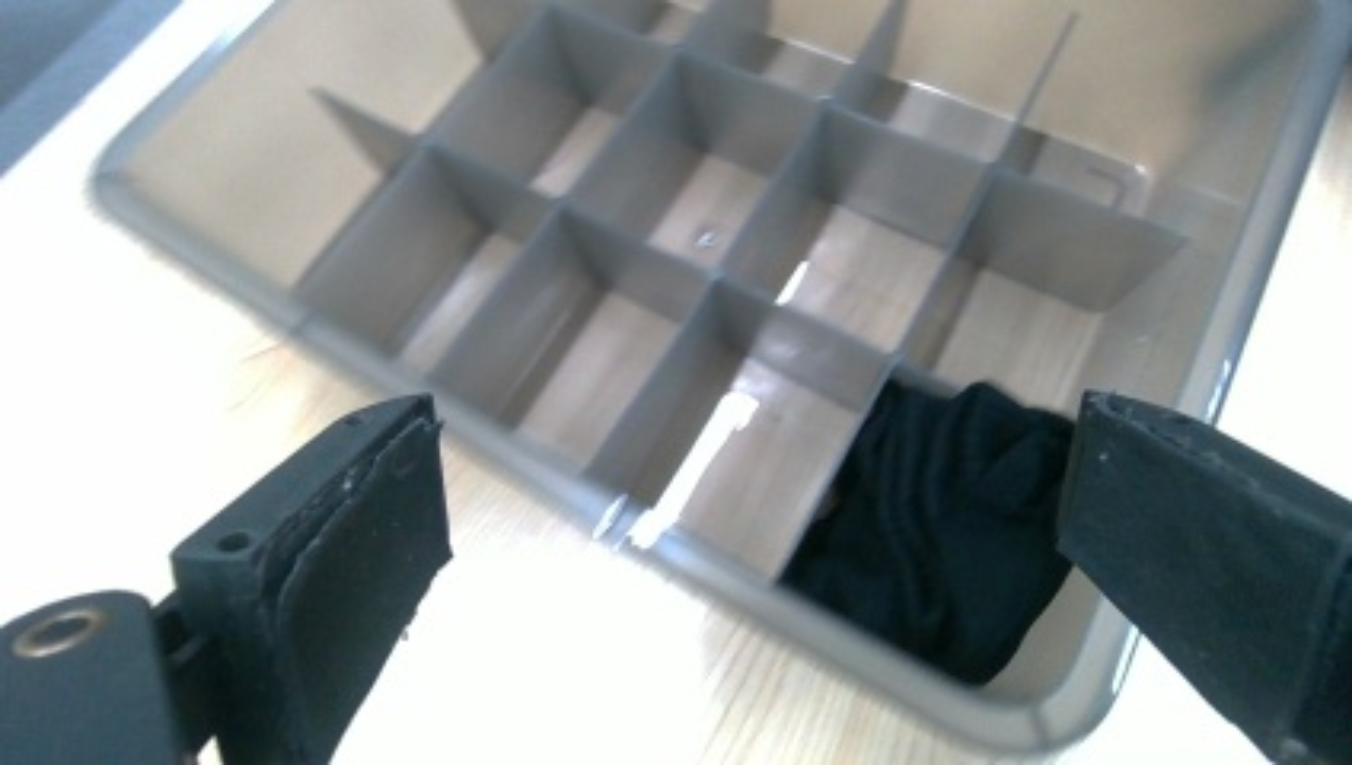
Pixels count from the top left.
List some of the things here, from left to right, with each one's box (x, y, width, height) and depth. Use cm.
- gray plastic organizer box: [96, 0, 1256, 752], 22.5 cm
- black folded cloth: [781, 382, 294, 303], 17.0 cm

